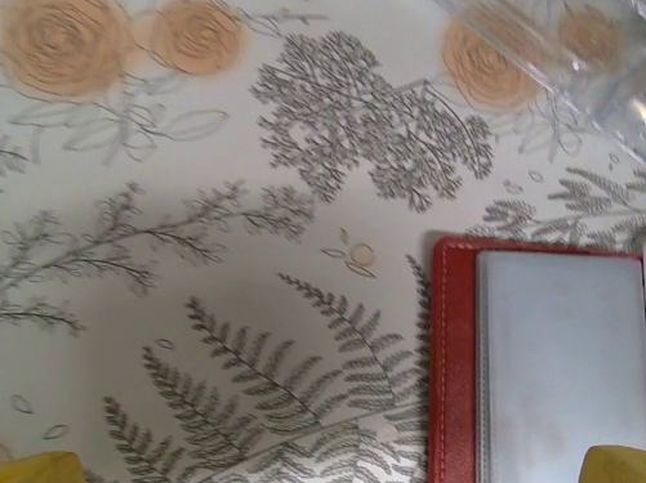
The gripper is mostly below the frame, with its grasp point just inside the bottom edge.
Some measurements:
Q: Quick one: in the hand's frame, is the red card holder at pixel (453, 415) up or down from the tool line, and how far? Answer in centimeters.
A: You'd move 3.3 cm down.
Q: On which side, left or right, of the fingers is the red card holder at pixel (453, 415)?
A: My answer: right.
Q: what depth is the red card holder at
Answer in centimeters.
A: It's roughly 15.8 cm from the lens.
